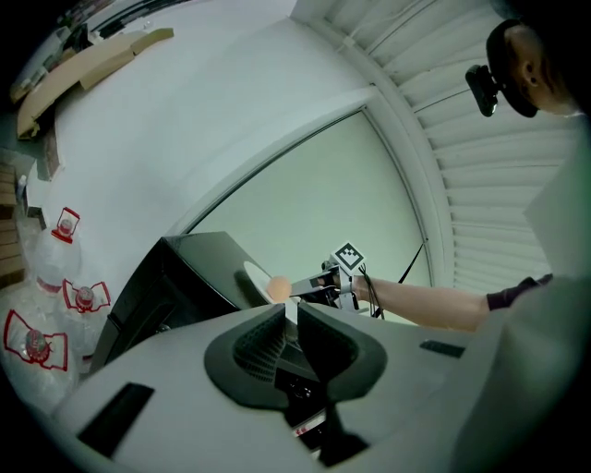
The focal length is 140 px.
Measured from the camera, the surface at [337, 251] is 31cm away.
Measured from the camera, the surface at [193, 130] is 44cm away.
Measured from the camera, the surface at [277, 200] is 75cm away.
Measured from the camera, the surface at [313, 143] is 80cm away.
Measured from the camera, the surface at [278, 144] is 62cm away.
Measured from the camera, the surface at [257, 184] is 70cm away.
